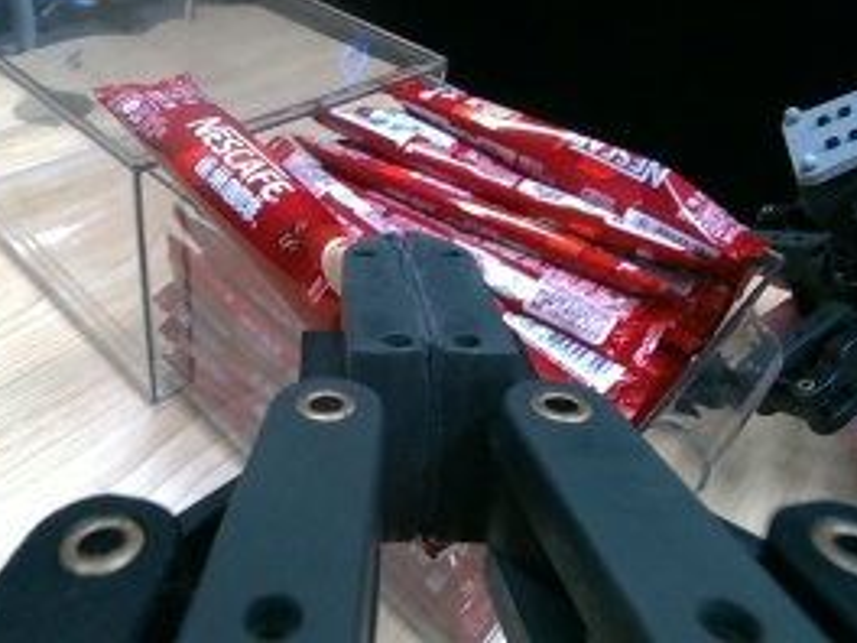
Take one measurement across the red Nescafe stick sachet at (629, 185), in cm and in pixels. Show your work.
Actual size ≈ 14.5 cm
Opposite edges: (402, 81), (765, 247)
Size in the image = sqrt((765 - 402)^2 + (247 - 81)^2) = 399 px
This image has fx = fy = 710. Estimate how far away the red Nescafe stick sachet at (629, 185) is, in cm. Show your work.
Distance = focal length * actual size / size in the image = 710 * 14.5 / 399 = 25.8 cm
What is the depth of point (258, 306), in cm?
21.5
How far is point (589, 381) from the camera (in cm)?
18.3
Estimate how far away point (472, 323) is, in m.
0.09
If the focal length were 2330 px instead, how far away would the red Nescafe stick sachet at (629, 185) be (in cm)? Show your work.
Distance = focal length * actual size / size in the image = 2330 * 14.5 / 399 = 84.7 cm
